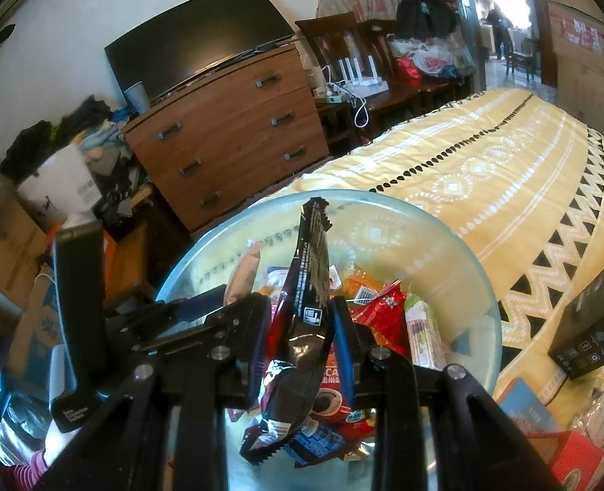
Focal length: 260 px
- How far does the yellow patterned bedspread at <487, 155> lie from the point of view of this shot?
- ~0.446 m
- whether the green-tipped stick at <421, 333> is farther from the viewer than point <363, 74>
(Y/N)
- N
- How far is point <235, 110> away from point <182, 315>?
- ~0.927 m
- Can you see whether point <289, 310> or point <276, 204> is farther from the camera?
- point <276, 204>
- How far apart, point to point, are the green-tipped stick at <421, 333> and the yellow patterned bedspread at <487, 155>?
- ~0.490 m
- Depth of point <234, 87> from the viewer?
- ~0.822 m
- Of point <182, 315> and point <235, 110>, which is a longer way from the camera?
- point <235, 110>
